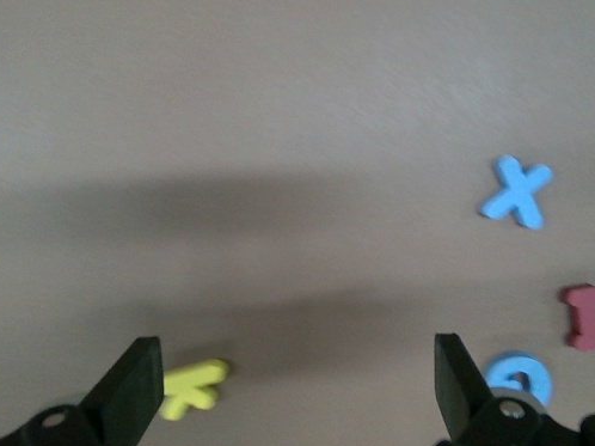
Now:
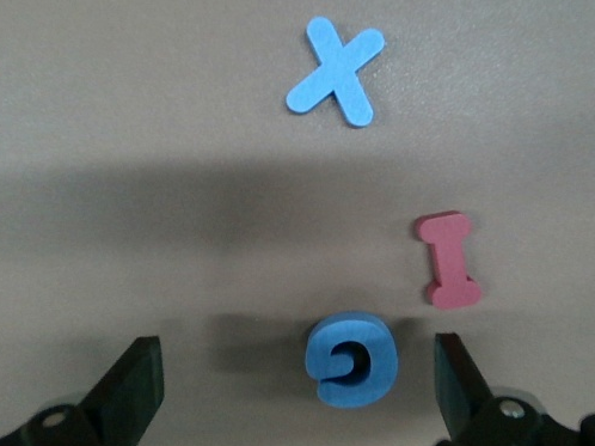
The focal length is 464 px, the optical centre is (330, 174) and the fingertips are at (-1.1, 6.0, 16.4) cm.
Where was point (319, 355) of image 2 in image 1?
[498, 380]
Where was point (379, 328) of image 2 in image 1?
[538, 363]
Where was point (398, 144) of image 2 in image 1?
[557, 240]
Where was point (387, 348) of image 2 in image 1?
[543, 376]
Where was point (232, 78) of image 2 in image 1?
[444, 192]
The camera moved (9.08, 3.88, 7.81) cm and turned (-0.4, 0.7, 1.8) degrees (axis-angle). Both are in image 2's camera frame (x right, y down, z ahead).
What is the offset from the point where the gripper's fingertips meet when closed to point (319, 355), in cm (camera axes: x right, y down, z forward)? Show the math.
Match in image 1: (498, 380)
Lens distortion: small
With the camera's turn undone = (498, 380) rotated by (0.4, -0.7, -1.8) degrees = (497, 370)
Parallax in x = 497 - 319 = 178 px
Pixels from centre = 497 - 330 = 167 px
Depth = (focal length * move right - pixels from centre * move ahead) / parallax = (464 * 9.08 - 167 * 7.81) / 178 = (4213.12 - 1304.27) / 178 = 2908.85 / 178 = 16.3 cm
Right of the camera = (x - centre x) * depth / focal length = (319 - 330) * 16.3 / 464 = -0.4 cm
Down from the camera = (y - centre y) * depth / focal length = (355 - 174) * 16.3 / 464 = 6.4 cm
From the fingertips = (right, down, depth) - fingertips = (-0.4, 6.4, 16.3) - (-1.1, 6.0, 16.4) = (0.7, 0.4, -0.1) cm
Between the fingers? yes
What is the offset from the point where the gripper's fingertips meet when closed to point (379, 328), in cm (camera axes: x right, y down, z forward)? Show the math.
Match in image 1: (538, 363)
Lens distortion: small
With the camera's turn undone = (538, 363) rotated by (0.4, -0.7, -1.8) degrees = (536, 352)
Parallax in x = 536 - 379 = 157 px
Pixels from centre = 536 - 330 = 206 px
Depth = (focal length * move right - pixels from centre * move ahead) / parallax = (464 * 9.08 - 206 * 7.81) / 157 = (4213.12 - 1608.86) / 157 = 2604.26 / 157 = 16.6 cm
Right of the camera = (x - centre x) * depth / focal length = (379 - 330) * 16.6 / 464 = 1.8 cm
Down from the camera = (y - centre y) * depth / focal length = (328 - 174) * 16.6 / 464 = 5.5 cm
From the fingertips = (right, down, depth) - fingertips = (1.8, 5.5, 16.6) - (-1.1, 6.0, 16.4) = (2.9, -0.5, 0.2) cm
Between the fingers? maybe
